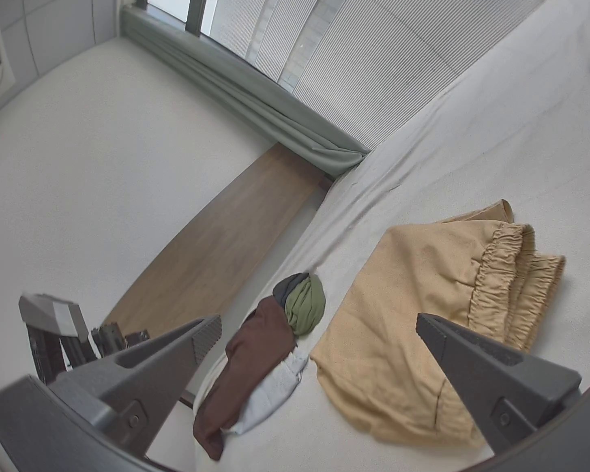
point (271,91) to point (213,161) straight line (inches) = 21.1
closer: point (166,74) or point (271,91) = point (271,91)
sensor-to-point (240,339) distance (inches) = 19.9
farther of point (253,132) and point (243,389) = point (253,132)
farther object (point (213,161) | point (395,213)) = point (213,161)
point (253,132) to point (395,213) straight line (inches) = 48.5
